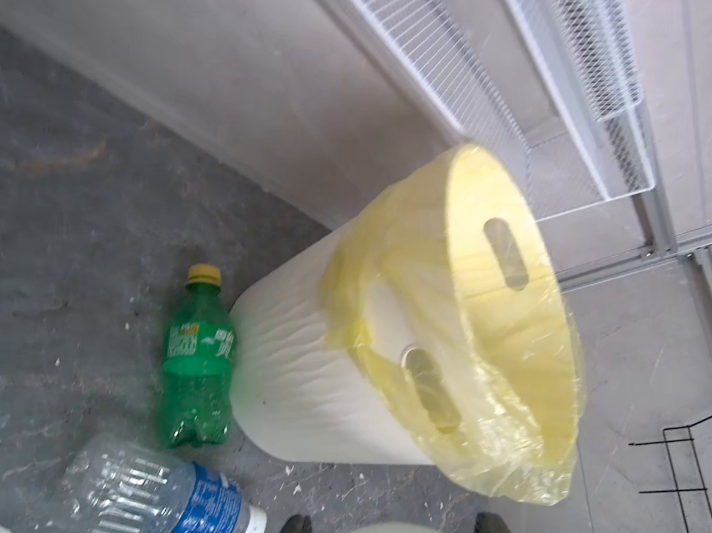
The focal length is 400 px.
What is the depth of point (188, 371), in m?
0.35
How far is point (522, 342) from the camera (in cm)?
46.9
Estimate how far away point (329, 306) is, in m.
0.31
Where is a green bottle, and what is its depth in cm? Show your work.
Pixel: (197, 356)
Edges: (194, 446), (202, 264)
Apparent size = sqrt((202 - 194)^2 + (446 - 264)^2) = 182 px
True size: about 16.1 cm
Distance = focal length * true size / apparent size = 400 * 16.1 / 182 = 35.4 cm
